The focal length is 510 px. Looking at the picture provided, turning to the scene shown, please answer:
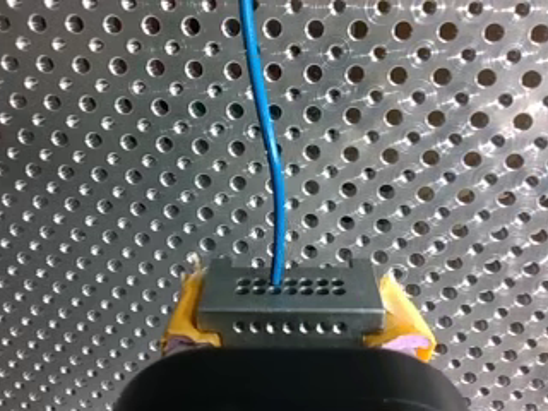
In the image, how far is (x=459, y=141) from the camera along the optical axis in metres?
0.258

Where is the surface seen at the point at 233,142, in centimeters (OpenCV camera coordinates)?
(-2.2, -3.4, 27.9)

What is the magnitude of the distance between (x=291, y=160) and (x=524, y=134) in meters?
0.115

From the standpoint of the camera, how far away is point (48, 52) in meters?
0.270

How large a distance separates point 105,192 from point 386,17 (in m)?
0.179

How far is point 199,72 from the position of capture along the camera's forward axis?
0.881 ft

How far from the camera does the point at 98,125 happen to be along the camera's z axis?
11.15 inches

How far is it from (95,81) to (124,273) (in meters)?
0.118

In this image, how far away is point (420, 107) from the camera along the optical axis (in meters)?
0.252

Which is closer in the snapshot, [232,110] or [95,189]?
[232,110]

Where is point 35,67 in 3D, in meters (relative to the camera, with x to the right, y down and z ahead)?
(-0.125, -0.072, 0.275)

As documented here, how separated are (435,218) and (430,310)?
0.203 feet

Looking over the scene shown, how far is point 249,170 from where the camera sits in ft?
0.921

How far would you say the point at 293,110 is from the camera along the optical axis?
26.3 centimetres

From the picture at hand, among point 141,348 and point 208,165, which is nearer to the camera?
point 208,165

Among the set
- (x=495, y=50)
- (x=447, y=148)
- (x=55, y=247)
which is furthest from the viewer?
(x=55, y=247)

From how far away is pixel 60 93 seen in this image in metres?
0.279

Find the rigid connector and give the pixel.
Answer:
[286, 302]
